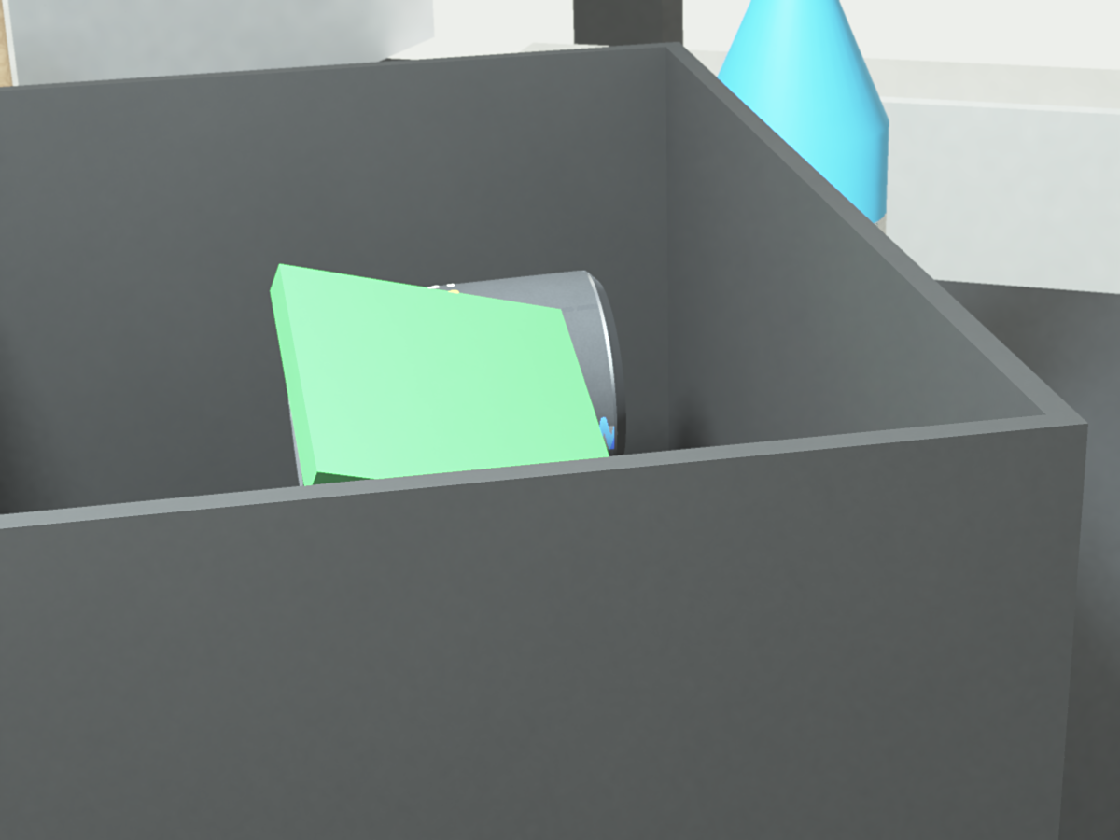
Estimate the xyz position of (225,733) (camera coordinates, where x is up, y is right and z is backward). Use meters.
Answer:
(-0.068, -0.073, -0.471)

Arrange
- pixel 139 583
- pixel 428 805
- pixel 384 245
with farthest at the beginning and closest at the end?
pixel 384 245
pixel 428 805
pixel 139 583

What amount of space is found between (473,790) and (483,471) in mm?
76

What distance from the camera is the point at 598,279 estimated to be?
0.868m

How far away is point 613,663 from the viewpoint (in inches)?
18.96

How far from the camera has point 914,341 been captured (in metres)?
0.572

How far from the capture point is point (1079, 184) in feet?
6.612

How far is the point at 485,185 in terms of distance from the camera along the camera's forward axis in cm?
84.5

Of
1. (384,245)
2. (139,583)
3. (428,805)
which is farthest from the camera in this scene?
(384,245)

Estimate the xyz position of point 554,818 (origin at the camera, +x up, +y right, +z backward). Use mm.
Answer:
(-91, -1, -494)

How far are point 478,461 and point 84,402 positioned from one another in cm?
31.1

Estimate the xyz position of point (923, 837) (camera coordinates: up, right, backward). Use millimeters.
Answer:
(-99, 86, -514)

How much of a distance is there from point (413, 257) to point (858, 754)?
1.303 ft

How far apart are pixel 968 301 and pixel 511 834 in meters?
0.776

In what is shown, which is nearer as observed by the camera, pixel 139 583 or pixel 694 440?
pixel 139 583

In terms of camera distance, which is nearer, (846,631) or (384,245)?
(846,631)

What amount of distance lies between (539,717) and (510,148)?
39.8cm

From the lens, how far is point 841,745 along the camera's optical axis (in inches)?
19.70

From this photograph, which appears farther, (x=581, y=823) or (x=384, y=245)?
(x=384, y=245)

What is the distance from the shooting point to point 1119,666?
0.825m

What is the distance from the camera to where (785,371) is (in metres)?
0.705

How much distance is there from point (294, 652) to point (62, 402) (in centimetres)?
40.9

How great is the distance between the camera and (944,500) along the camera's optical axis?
481 mm
